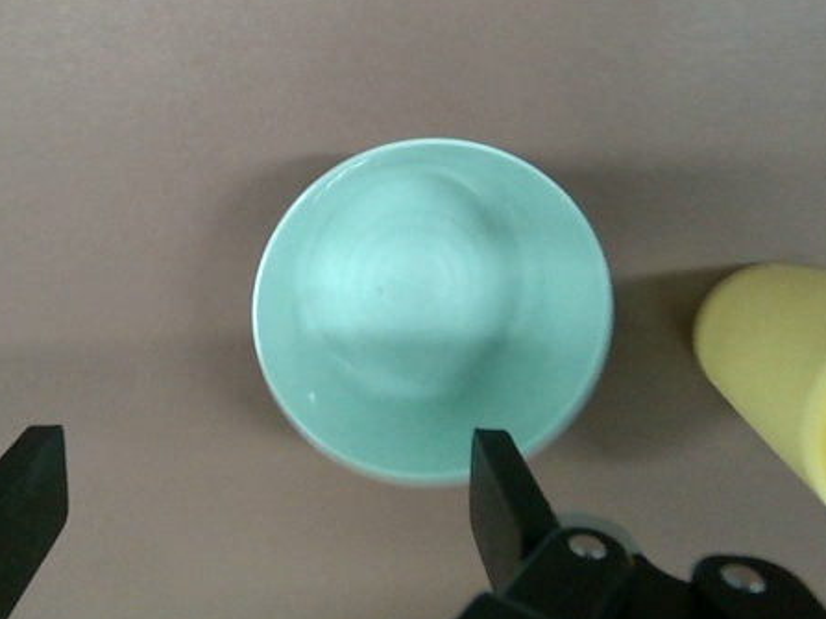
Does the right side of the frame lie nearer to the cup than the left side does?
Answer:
yes
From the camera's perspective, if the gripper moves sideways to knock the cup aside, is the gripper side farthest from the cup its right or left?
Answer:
left
